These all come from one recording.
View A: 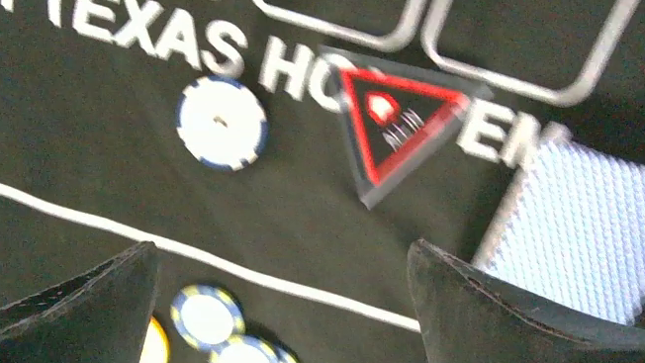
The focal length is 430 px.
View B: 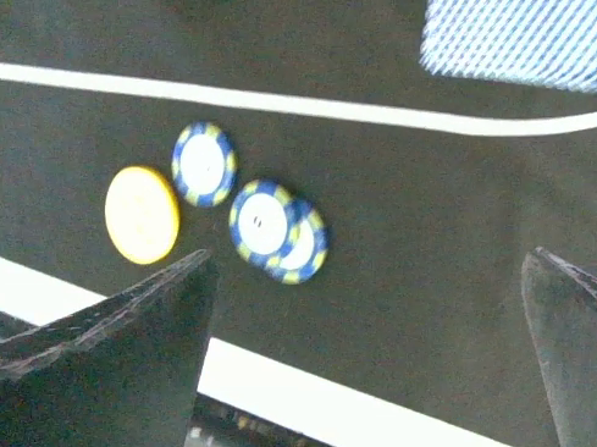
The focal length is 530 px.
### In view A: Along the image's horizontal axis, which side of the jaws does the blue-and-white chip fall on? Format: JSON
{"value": "left"}

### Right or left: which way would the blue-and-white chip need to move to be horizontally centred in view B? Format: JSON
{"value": "right"}

